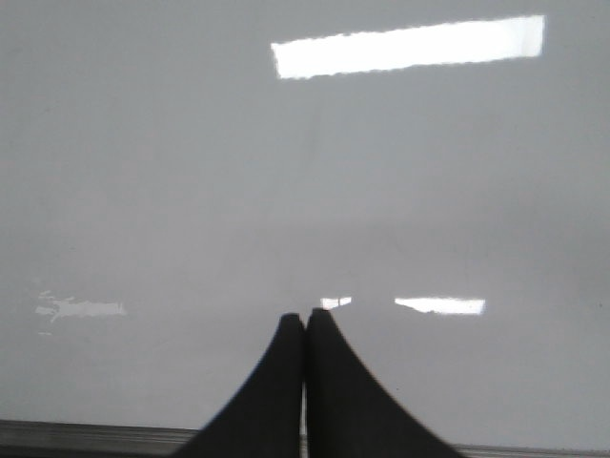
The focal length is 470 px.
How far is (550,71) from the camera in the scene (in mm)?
320

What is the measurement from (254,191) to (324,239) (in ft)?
0.210

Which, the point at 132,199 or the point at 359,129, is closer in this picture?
the point at 359,129

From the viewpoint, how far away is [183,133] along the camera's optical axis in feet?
1.179

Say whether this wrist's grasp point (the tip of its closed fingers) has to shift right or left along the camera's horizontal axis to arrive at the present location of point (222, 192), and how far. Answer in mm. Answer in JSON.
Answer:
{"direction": "left", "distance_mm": 66}

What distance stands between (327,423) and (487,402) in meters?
0.286

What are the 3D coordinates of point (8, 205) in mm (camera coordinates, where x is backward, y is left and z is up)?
(-379, 242, 11)

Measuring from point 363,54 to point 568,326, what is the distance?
23.3 centimetres

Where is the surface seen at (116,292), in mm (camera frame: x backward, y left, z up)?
(-359, 147, -56)

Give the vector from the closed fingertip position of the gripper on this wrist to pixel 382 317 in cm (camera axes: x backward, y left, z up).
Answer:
(-21.1, -5.1, -3.7)

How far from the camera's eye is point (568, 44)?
318 millimetres

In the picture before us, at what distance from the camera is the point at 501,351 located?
1.036 ft

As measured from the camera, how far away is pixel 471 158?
32.5cm

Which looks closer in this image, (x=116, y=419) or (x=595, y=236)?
(x=595, y=236)

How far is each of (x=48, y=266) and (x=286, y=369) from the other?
34.7 centimetres

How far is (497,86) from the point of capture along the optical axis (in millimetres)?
325

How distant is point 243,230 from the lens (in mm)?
347

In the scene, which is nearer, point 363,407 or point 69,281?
point 363,407

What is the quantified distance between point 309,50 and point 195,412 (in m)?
0.279

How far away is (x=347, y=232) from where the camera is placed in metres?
0.335

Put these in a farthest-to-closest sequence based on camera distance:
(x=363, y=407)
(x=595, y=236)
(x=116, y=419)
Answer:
(x=116, y=419) → (x=595, y=236) → (x=363, y=407)

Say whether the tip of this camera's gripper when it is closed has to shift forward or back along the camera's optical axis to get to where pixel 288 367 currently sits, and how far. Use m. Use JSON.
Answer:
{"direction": "back", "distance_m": 0.031}

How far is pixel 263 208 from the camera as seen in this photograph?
34.6 centimetres

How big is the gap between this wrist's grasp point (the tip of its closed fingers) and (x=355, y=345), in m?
0.223

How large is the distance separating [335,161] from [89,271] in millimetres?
208

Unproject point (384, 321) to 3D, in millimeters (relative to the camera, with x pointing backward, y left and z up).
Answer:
(-328, -53, -71)

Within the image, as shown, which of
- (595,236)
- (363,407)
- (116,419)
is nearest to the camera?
(363,407)
